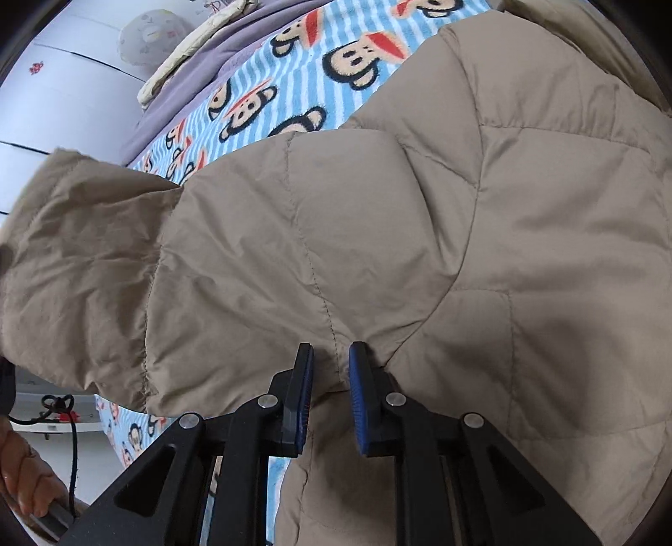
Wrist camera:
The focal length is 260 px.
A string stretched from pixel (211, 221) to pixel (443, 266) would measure 13.4 cm.
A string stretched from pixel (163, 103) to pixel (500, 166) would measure 70.3 cm.
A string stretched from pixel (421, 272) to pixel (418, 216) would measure 2.1 cm.
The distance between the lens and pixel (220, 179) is 15.0 cm.
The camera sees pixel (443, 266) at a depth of 8.5 cm.
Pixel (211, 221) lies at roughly 14.7 cm from the camera.
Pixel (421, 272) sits 8.8 cm from the camera.
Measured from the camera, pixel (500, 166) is 7.5 cm away.
